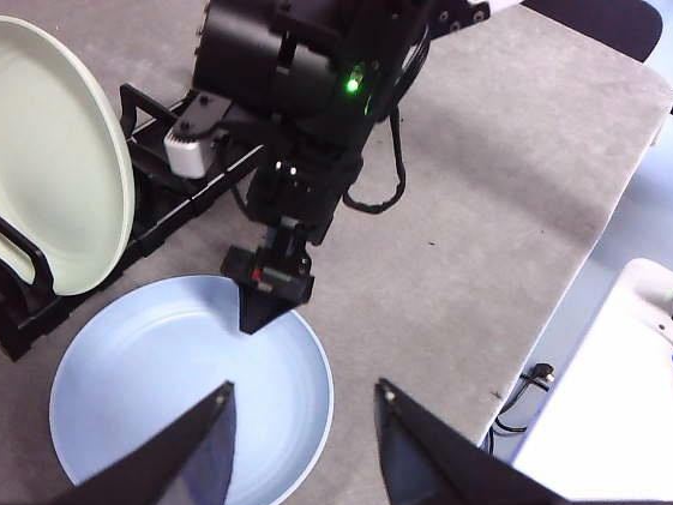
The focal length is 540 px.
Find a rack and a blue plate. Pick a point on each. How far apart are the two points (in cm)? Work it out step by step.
Rack: pixel (17, 311), depth ≈ 42.0 cm
Blue plate: pixel (164, 344), depth ≈ 43.6 cm
Difference across the image ≈ 11.2 cm
Depth difference = 43.6 - 42.0 = 1.6 cm
Distance = sqrt(difference across the image^2 + depth difference^2) = sqrt(11.2^2 + 1.6^2) = 11.3 cm
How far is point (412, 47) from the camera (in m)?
0.283
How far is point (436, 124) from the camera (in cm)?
63.9
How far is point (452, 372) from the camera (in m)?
0.455
